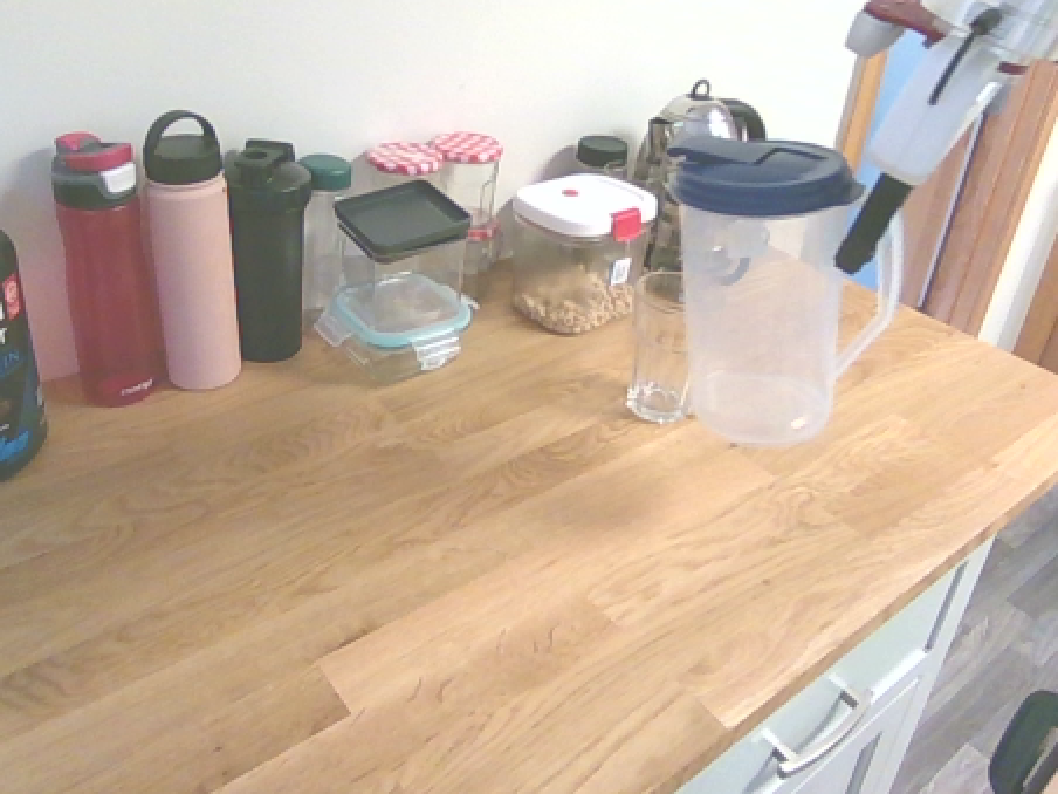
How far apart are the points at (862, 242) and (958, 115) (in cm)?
14.9
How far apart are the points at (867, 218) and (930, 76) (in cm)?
14.1
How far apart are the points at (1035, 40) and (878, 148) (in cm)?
10.6
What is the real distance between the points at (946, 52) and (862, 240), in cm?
16.4
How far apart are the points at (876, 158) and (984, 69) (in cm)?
7.0
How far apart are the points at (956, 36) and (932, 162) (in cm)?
7.8
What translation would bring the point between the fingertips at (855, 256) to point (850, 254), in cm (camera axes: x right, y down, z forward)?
-0.7, -0.1, -0.9
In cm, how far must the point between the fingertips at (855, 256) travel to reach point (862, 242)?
2.2
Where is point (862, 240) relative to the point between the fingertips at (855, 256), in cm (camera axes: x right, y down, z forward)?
-0.4, -1.1, -2.0
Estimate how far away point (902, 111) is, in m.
0.51
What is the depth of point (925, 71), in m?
0.50
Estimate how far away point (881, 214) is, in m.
0.61
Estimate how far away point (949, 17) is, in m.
0.54
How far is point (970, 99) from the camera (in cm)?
49.5
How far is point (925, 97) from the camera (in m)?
0.50
